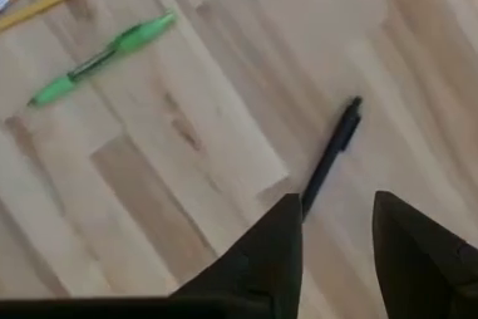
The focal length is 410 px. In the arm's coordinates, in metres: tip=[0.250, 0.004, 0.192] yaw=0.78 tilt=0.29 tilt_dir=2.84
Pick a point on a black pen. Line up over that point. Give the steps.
Black pen: pixel (351, 118)
Where the gripper would land: (348, 136)
Gap right in the picture ≈ 0.003 m
Gap up in the picture ≈ 0.013 m
Picture right, in the arm's axes = (cos(yaw), sin(yaw)) = (cos(0.78), sin(0.78)) = (0.711, 0.703)
Picture up, in the arm's axes = (-sin(yaw), cos(yaw)) = (-0.703, 0.711)
Move = gap right * picture right + gap up * picture up = 0.003 * (0.711, 0.703) + 0.013 * (-0.703, 0.711) = (-0.007, 0.011) m
Target = tip + move = (0.250, 0.004) + (-0.007, 0.011) = (0.243, 0.015) m
Distance to move = sqrt((-0.007)^2 + 0.011^2) = 0.013 m
Lined up already (within 0.02 m)? 0.013 < 0.02, so yes
